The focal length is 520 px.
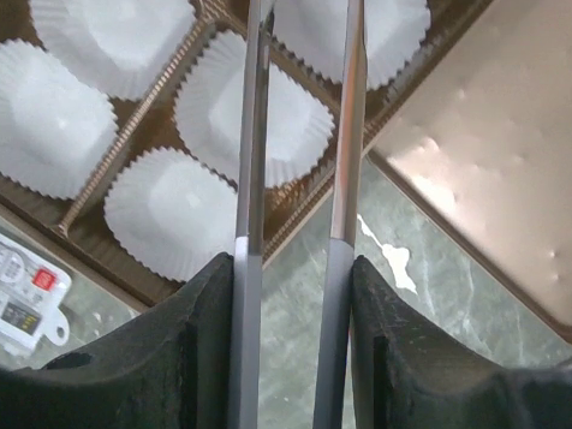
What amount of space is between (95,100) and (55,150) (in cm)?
4.6

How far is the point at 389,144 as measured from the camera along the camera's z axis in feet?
1.00

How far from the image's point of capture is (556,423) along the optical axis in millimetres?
32

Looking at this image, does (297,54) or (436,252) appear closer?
(297,54)

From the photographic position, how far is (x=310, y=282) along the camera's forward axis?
346mm

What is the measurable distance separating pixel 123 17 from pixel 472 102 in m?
0.21

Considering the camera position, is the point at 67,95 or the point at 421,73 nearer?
the point at 421,73

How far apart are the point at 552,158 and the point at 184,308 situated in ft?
0.88

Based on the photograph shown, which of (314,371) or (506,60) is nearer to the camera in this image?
(506,60)

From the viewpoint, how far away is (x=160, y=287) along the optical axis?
317 mm

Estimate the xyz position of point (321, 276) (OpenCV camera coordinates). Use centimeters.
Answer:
(2.4, 4.1, 34.4)

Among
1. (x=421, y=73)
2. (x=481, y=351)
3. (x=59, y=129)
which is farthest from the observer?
(x=481, y=351)

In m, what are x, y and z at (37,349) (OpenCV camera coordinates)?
(-0.180, 0.098, 0.389)

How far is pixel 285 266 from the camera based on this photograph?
34.4 centimetres

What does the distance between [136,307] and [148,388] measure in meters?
0.24

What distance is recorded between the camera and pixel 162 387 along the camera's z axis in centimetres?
7.8

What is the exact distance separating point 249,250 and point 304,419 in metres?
0.29

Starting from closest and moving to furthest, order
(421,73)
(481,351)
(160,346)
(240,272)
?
(160,346) → (240,272) → (421,73) → (481,351)

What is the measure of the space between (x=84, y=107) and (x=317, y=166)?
142 mm

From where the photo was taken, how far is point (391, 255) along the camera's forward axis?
332 millimetres

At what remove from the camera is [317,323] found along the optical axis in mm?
356

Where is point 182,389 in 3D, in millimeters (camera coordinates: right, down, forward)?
(-17, 29, 87)

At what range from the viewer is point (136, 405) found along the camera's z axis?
0.219 ft
